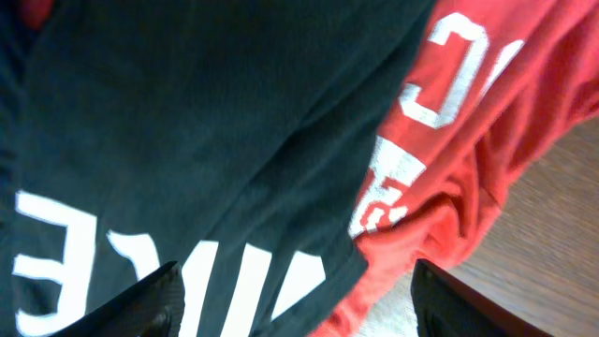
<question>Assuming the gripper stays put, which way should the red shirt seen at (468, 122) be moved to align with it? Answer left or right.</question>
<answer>Left.</answer>
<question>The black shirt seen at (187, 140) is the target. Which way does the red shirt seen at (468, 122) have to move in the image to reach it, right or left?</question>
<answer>Left.</answer>
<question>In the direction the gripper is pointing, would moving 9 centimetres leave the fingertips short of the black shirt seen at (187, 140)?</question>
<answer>No.</answer>
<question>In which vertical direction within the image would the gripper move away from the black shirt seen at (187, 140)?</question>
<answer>Down.</answer>
